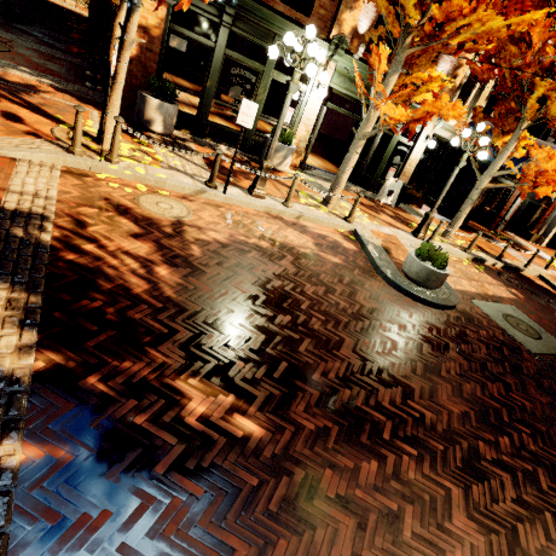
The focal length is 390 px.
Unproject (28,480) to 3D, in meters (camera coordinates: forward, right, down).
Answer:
(2.74, -1.72, 1.42)

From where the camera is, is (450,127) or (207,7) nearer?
(207,7)

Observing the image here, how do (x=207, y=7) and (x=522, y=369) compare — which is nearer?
(x=522, y=369)

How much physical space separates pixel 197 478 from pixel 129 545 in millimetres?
675

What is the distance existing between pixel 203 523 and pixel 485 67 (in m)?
16.3

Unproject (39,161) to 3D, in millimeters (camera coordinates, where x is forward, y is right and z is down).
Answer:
(7366, -4123, -1988)

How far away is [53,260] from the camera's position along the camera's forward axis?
5031 mm

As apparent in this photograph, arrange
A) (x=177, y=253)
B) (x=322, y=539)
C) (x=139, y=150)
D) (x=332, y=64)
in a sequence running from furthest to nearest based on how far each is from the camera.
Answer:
(x=332, y=64) > (x=139, y=150) > (x=177, y=253) > (x=322, y=539)

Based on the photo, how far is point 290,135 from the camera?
41.1ft

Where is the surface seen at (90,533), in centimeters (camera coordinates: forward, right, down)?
(256, -124, 171)

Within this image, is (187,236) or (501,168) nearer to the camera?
(187,236)

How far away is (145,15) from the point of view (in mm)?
10548

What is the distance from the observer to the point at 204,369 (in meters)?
4.24

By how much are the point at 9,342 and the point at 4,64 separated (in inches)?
437

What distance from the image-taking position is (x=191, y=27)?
29682 millimetres

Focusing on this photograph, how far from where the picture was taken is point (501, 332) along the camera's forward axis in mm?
8351

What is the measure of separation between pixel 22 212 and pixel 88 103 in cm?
716

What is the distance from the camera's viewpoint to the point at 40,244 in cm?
521

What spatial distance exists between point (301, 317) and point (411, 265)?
3807 mm

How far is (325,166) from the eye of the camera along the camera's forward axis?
17.3m

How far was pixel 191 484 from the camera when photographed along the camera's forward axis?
3.06m

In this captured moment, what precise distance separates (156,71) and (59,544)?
456 inches

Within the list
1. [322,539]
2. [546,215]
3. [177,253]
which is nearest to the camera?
[322,539]
